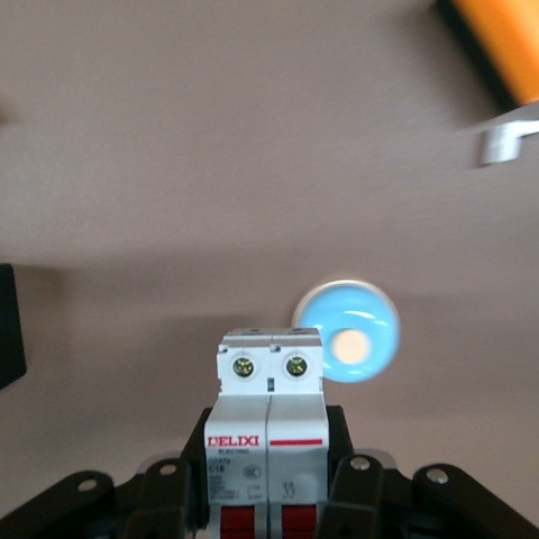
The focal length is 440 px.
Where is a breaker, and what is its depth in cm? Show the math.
Location: (267, 423)
Opposite edges: (204, 433), (328, 433)
Size in pixels = 328 - 204 = 124 px
Real size ≈ 3.6 cm
Depth = focal length × real size / size in pixels = 440 × 3.6 / 124 = 12.8 cm
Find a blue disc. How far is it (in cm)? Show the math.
Location: (349, 309)
Opposite edges: (326, 285), (378, 373)
Size in pixels = √((378 - 326)² + (373 - 285)²) = 102 px
Real size ≈ 5.9 cm
Depth = focal length × real size / size in pixels = 440 × 5.9 / 102 = 25.5 cm
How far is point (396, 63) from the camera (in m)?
0.252
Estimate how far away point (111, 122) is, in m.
0.260
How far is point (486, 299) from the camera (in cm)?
27.4
